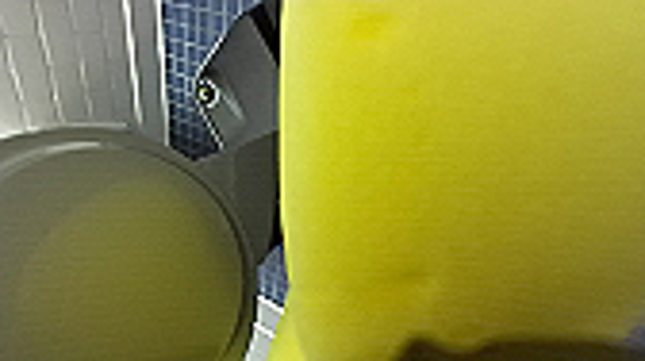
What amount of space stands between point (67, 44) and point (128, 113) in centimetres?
25.0

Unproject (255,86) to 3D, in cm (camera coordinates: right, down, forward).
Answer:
(-10.6, -17.8, 61.5)

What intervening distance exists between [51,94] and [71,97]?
0.046 meters

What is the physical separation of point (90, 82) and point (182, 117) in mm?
285

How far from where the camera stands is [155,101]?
3.800ft

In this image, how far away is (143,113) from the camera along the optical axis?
1.139 metres

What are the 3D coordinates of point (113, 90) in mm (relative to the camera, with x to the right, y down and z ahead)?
(-620, -289, 1033)

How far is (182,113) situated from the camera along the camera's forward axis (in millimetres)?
1167

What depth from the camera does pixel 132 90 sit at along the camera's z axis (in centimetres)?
108.4

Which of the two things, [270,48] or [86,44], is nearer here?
[270,48]

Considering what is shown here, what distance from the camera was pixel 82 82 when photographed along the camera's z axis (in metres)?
0.958

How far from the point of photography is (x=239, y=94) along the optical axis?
642 millimetres

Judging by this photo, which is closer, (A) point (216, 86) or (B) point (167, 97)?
(A) point (216, 86)

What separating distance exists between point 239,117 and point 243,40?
0.142 m

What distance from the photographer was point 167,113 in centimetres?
120.6

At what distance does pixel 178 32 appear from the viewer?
3.382 feet

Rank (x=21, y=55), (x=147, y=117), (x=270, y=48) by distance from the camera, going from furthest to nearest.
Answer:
1. (x=147, y=117)
2. (x=21, y=55)
3. (x=270, y=48)

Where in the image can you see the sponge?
(451, 174)
